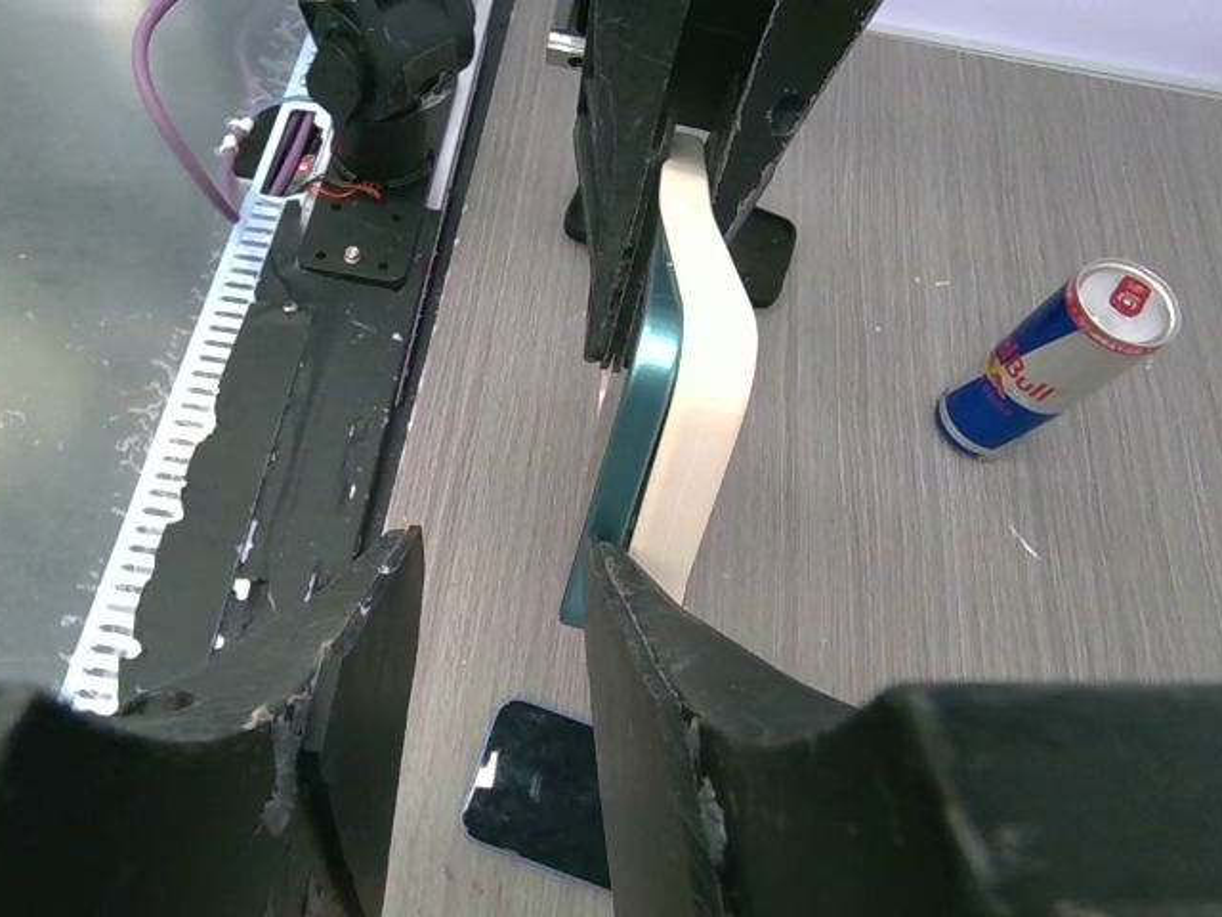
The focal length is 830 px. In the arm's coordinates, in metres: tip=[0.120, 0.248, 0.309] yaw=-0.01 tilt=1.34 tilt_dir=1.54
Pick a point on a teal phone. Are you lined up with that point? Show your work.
Teal phone: pixel (632, 449)
Going straight down, the gripper lands at: (448, 751)
Error right in the picture ≈ 0.021 m
Error up in the picture ≈ 0.013 m
Picture right, in the arm's axes = (cos(yaw), sin(yaw)) = (cos(-0.01), sin(-0.01)) = (1.000, -0.010)
Picture up, in the arm's axes = (-sin(yaw), cos(yaw)) = (0.010, 1.000)
Move = error right × picture right + error up × picture up = 0.021 × (1.000, -0.010) + 0.013 × (0.010, 1.000) = (0.021, 0.013) m
New position = tip + move = (0.120, 0.248) + (0.021, 0.013) = (0.141, 0.261) m
Length of the move = √(0.021² + 0.013²) = 0.025 m
Lined up (within 0.02 m)? 0.025 ≥ 0.02, so no
